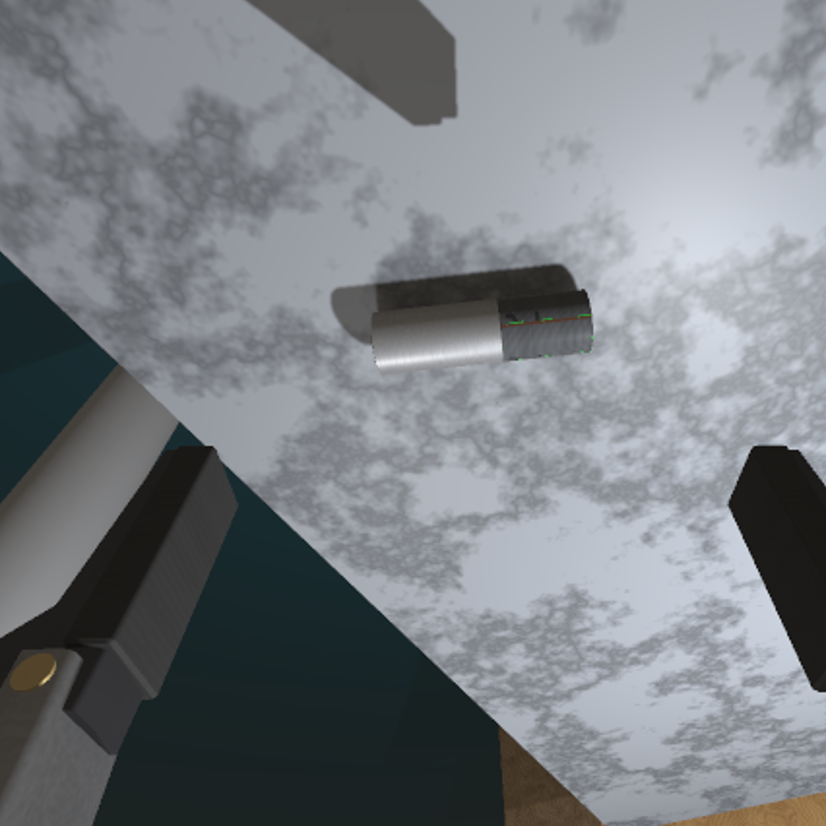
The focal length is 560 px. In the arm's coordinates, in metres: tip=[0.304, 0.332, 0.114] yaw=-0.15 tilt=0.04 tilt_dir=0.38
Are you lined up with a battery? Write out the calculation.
Battery: at (481, 332)
Spot straight below the gripper: (470, 269)
Offset right in the image ≈ 0.003 m
Offset up in the image ≈ -0.013 m
Image right, in the arm's axes = (cos(yaw), sin(yaw)) = (cos(-0.15), sin(-0.15)) = (0.989, -0.149)
Image up, in the arm's axes = (-sin(yaw), cos(yaw)) = (0.149, 0.989)
Move = offset right * image right + offset up * image up = 0.003 * (0.989, -0.149) + (-0.013) * (0.149, 0.989) = (0.001, -0.013) m
New position = tip + move = (0.304, 0.332) + (0.001, -0.013) = (0.305, 0.319) m
Length of the move = sqrt(0.001^2 + (-0.013)^2) = 0.013 m
Lined up (within 0.02 m)? 0.013 < 0.02, so yes
